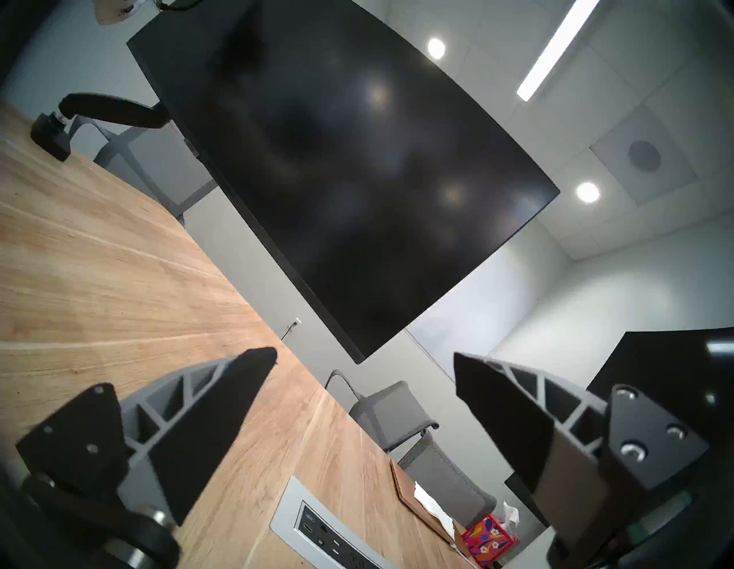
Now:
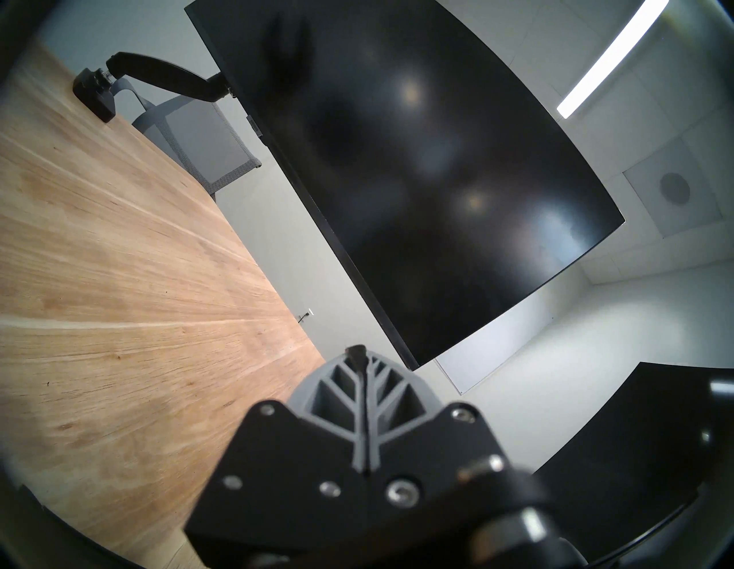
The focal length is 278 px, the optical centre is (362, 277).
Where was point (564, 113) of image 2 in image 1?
[525, 96]
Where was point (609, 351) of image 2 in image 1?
[595, 325]
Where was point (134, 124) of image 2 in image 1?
[97, 157]
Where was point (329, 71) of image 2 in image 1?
[256, 87]
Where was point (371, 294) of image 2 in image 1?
[312, 295]
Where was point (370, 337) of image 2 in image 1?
hidden
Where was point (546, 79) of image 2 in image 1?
[505, 65]
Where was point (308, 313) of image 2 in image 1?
[295, 322]
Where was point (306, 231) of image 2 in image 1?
hidden
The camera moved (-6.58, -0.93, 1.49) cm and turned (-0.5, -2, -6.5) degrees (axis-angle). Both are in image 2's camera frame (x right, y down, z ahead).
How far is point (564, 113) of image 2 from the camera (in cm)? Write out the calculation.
Same point in image 1: (525, 96)
Lens distortion: too large to triangulate
Depth by eye ≈ 172.5 cm
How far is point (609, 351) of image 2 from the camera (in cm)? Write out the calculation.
Same point in image 1: (595, 325)
Lens distortion: too large to triangulate
Depth by eye ≈ 158.2 cm
